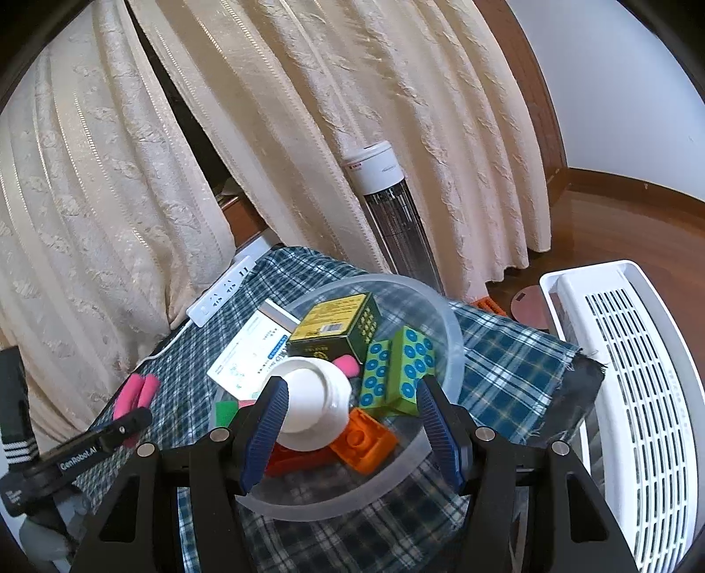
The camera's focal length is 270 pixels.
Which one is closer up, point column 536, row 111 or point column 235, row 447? point column 235, row 447
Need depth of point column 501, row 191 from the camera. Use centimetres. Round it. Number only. 91
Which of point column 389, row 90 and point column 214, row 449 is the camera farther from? point column 389, row 90
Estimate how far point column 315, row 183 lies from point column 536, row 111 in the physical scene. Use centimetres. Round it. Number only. 177
